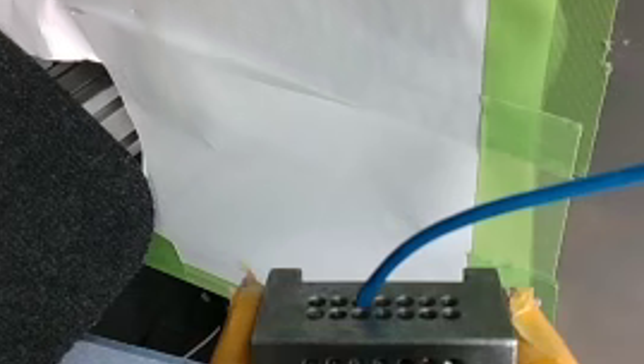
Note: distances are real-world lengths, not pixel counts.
Between the spot at pixel [539, 75] and the spot at pixel [415, 87], the distance is 5.5 cm.
Of the spot at pixel [415, 87] and the spot at pixel [539, 75], the more remote from the camera is the spot at pixel [415, 87].
From the lens, the spot at pixel [75, 58] is about 45.8 cm away.
